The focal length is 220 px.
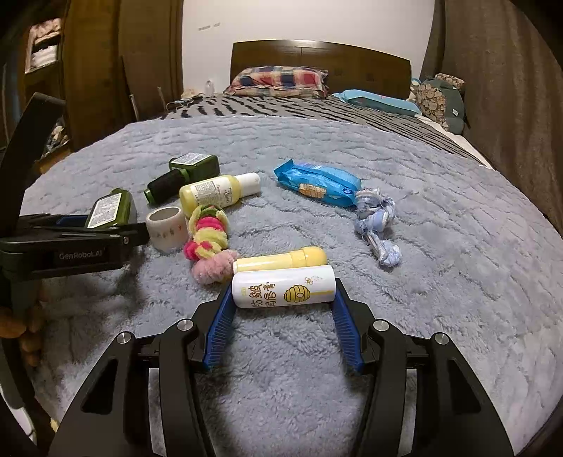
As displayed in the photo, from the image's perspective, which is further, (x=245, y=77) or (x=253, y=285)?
(x=245, y=77)

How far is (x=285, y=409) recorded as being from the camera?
0.07m

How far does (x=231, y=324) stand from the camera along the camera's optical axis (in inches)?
3.99

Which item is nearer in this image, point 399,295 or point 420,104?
point 399,295

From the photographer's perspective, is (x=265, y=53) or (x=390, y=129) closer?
(x=390, y=129)

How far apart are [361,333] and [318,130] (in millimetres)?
451

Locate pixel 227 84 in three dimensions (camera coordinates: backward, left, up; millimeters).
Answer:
(-1532, 468, 1275)

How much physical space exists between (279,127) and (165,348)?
48.7 centimetres

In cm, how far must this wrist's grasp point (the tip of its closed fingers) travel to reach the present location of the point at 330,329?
3.8

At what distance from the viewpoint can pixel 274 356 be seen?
0.10 m

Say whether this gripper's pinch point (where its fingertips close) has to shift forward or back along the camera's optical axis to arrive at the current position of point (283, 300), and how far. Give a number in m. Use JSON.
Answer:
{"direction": "back", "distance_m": 0.026}

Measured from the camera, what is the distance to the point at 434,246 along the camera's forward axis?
6.22 inches

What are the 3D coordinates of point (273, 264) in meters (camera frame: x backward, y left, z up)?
(-0.125, 0.004, -0.019)

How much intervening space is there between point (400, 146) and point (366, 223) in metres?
0.36

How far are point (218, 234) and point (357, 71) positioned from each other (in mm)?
1807

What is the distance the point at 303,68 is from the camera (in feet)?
3.89

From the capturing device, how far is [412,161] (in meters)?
0.34

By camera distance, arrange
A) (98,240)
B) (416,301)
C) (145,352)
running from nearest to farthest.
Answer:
1. (145,352)
2. (98,240)
3. (416,301)

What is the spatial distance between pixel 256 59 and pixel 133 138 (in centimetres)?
146.8

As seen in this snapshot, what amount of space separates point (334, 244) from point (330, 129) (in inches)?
15.41

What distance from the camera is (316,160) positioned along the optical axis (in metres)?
0.30

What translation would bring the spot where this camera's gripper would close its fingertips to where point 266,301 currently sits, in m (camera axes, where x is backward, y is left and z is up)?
(0.026, 0.008, 0.002)

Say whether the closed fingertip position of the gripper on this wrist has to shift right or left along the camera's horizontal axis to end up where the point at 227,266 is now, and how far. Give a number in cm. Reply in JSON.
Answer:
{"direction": "left", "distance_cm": 3.3}

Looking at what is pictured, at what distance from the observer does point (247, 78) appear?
1179 millimetres

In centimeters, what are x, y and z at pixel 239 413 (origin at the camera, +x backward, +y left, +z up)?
(-7.1, 1.9, -8.3)

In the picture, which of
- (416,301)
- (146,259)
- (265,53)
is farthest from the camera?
(265,53)

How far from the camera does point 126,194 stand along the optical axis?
17.4 cm
